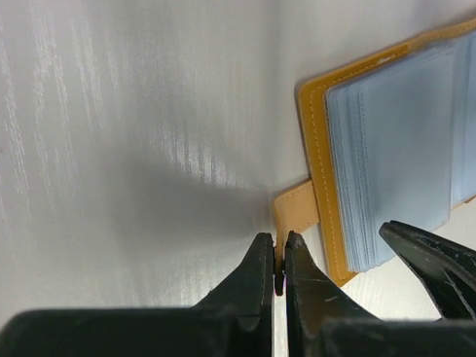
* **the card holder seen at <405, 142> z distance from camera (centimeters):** 16.6
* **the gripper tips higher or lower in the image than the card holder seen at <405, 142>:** lower
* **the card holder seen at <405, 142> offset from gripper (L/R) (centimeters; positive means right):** +5.4
